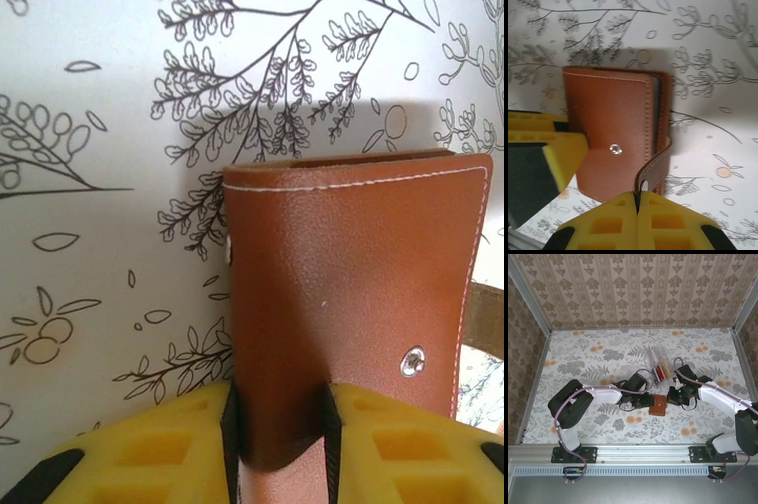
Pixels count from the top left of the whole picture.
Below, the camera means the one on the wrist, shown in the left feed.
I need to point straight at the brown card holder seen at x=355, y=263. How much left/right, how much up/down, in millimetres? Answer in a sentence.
Move 15 mm to the right and 33 mm up to align with the brown card holder seen at x=355, y=263.
